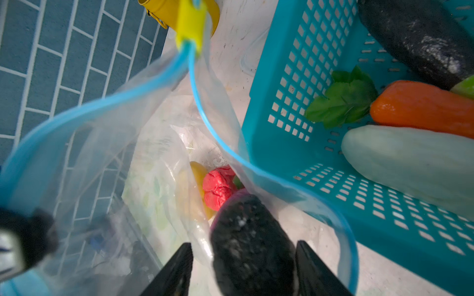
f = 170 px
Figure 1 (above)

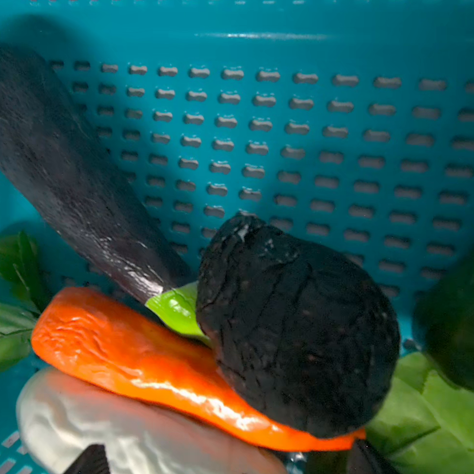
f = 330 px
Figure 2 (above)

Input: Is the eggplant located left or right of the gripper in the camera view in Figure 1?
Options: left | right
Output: right
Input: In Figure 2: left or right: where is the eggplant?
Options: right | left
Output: left
